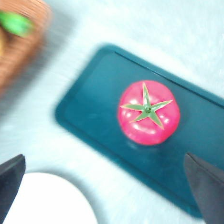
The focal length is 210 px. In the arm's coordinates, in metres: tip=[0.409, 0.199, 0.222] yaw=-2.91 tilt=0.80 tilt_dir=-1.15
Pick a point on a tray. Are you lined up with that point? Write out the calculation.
Tray: at (87, 114)
Spot straight below the gripper: (130, 185)
Offset right in the picture ≈ -0.061 m
Offset up in the picture ≈ 0.102 m
Picture right, in the arm's axes = (cos(yaw), sin(yaw)) = (cos(-2.91), sin(-2.91)) = (-0.973, -0.230)
Picture up, in the arm's axes = (-sin(yaw), cos(yaw)) = (0.230, -0.973)
Move = offset right × picture right + offset up × picture up = -0.061 × (-0.973, -0.230) + 0.102 × (0.230, -0.973) = (0.083, -0.085) m
New position = tip + move = (0.409, 0.199) + (0.083, -0.085) = (0.492, 0.114) m
Distance to move = √(0.083² + (-0.085)²) = 0.119 m
Lined up (within 0.02 m)? 0.119 ≥ 0.02, so no
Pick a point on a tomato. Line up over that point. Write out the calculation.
Tomato: at (148, 112)
Spot straight below the gripper: (130, 185)
Offset right in the picture ≈ 0.030 m
Offset up in the picture ≈ 0.074 m
Picture right, in the arm's axes = (cos(yaw), sin(yaw)) = (cos(-2.91), sin(-2.91)) = (-0.973, -0.230)
Picture up, in the arm's axes = (-sin(yaw), cos(yaw)) = (0.230, -0.973)
Move = offset right × picture right + offset up × picture up = 0.030 × (-0.973, -0.230) + 0.074 × (0.230, -0.973) = (-0.012, -0.079) m
New position = tip + move = (0.409, 0.199) + (-0.012, -0.079) = (0.397, 0.120) m
Distance to move = √((-0.012)² + (-0.079)²) = 0.080 m
Already lined up (within 0.02 m)? 0.080 ≥ 0.02, so no
